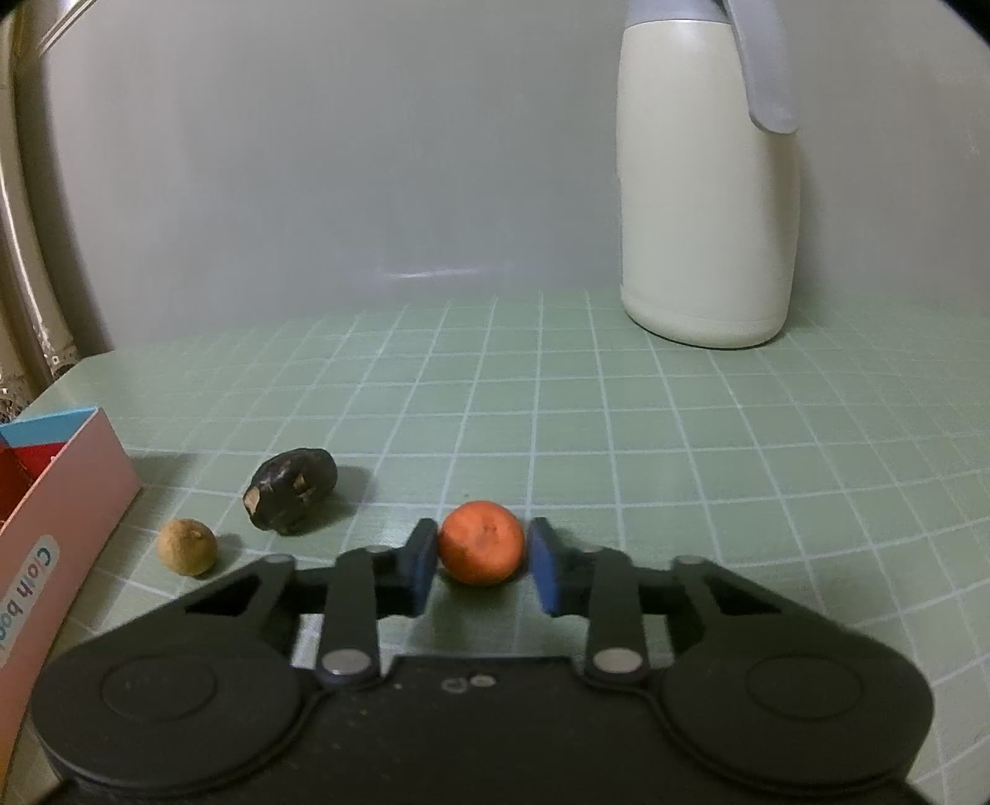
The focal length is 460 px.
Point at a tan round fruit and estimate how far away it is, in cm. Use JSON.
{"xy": [187, 546], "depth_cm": 16.0}
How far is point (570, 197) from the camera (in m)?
0.352
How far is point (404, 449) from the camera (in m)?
0.230
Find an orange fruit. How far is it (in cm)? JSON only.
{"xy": [479, 546], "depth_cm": 15.0}
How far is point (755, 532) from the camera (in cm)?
15.6
